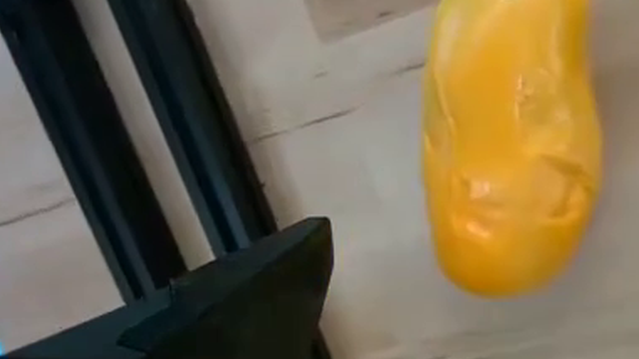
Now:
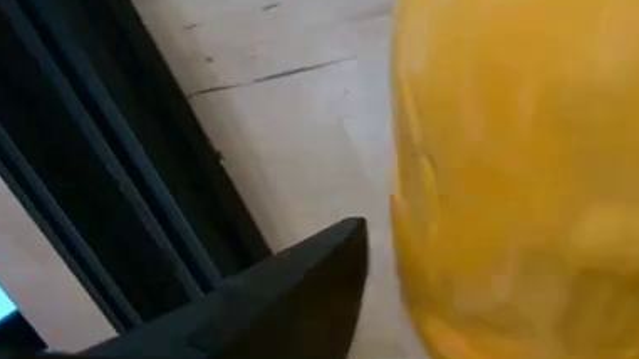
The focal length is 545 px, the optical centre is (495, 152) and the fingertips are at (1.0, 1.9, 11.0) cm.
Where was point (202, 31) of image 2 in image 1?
[266, 94]
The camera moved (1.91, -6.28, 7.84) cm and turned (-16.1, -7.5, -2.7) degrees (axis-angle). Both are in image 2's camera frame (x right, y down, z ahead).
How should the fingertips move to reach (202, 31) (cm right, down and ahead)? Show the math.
Match in image 1: (266, 94)
Lens distortion: small
With the camera's turn undone = (266, 94) rotated by (16.1, 7.5, 2.7) degrees = (340, -73)
Disparity in x = 340 − 202 = 138 px
Pixels from centre = 340 − 495 = -155 px
Depth = (focal length × move right − pixels from centre × move ahead) ÷ disparity = (545 × 1.91 − (-155) × 7.84) ÷ 138 = (1040.95 − (-1215.2)) ÷ 138 = 2256.15 ÷ 138 = 16.3 cm
Right of the camera = (x − centre x) × depth ÷ focal length = (202 − 495) × 16.3 ÷ 545 = -8.8 cm
Down from the camera = (y − centre y) × depth ÷ focal length = (31 − 152) × 16.3 ÷ 545 = -3.6 cm
From the fingertips = (right, down, depth) − fingertips = (-8.8, -3.6, 16.3) − (1.0, 1.9, 11.0) = (-9.8, -5.5, 5.3) cm
Would closing now pinch that exact spot? no
